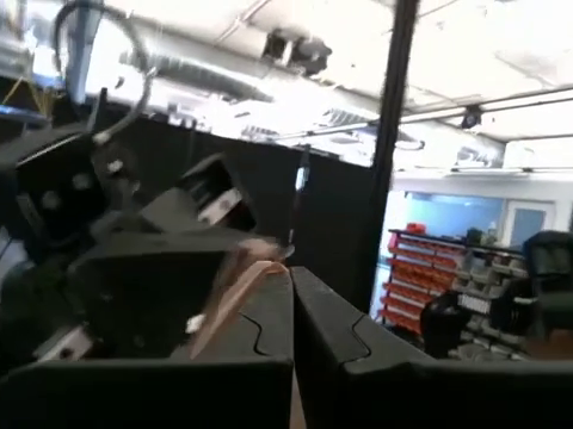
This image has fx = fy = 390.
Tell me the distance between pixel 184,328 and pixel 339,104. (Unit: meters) approx. 4.932 meters
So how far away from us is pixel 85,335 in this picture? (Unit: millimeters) approx. 155 millimeters
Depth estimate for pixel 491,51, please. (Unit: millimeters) approx. 3631 millimeters
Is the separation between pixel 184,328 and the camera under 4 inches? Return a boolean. false
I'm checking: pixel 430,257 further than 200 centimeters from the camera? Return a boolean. true
